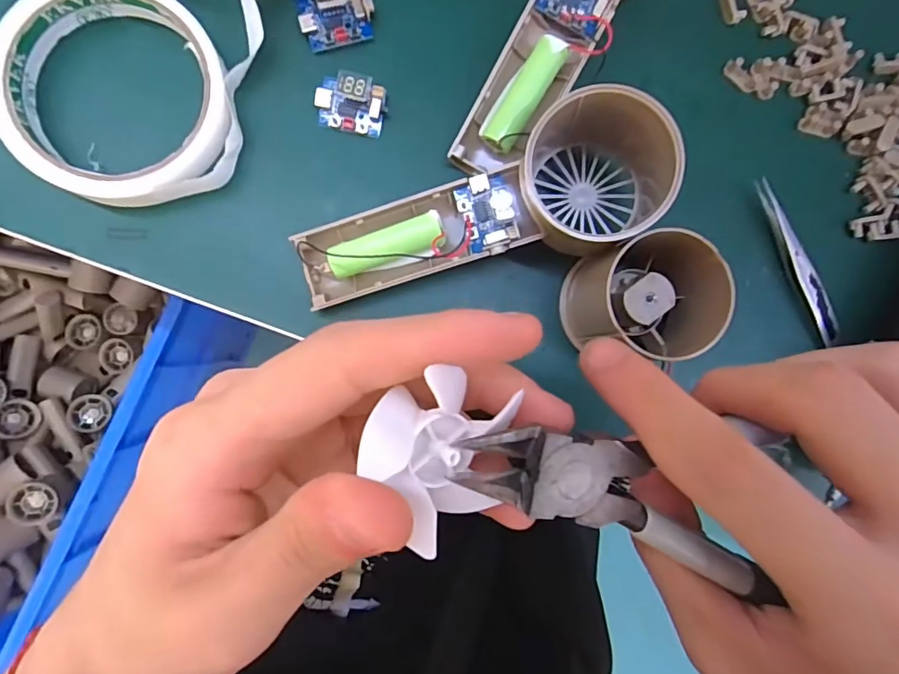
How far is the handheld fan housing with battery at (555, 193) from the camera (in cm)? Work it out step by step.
Opposite edges: (311, 309), (677, 127)
True span ≈ 16.9 cm
Span in pixels = √((677 − 311)² + (309 − 127)²) = 409 px
Focal length ≈ 510 px
Distance from the camera = focal length × true span ÷ span in pixels = 510 × 16.9 ÷ 409 = 21.1 cm
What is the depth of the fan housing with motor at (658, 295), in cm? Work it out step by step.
Opposite edges: (559, 295), (736, 295)
True span ≈ 7.7 cm
Span in pixels = 736 − 559 = 177 px
Distance from the camera = focal length × true span ÷ span in pixels = 510 × 7.7 ÷ 177 = 22.2 cm
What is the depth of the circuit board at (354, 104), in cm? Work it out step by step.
Opposite edges: (314, 95), (386, 111)
True span ≈ 3.4 cm
Span in pixels = √((386 − 314)² + (111 − 95)²) = 74 px
Distance from the camera = focal length × true span ÷ span in pixels = 510 × 3.4 ÷ 74 = 23.4 cm
